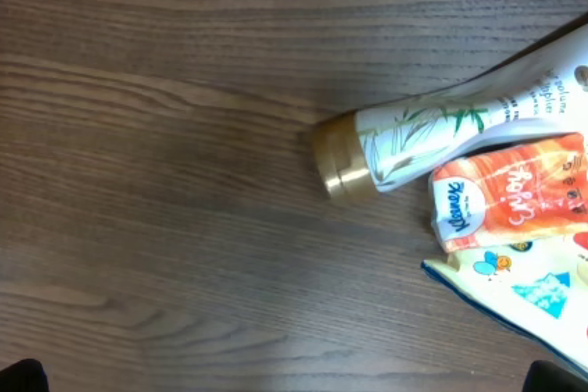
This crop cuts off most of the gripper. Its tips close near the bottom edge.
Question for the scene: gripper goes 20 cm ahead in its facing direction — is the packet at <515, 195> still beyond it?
no
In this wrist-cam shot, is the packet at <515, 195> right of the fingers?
yes
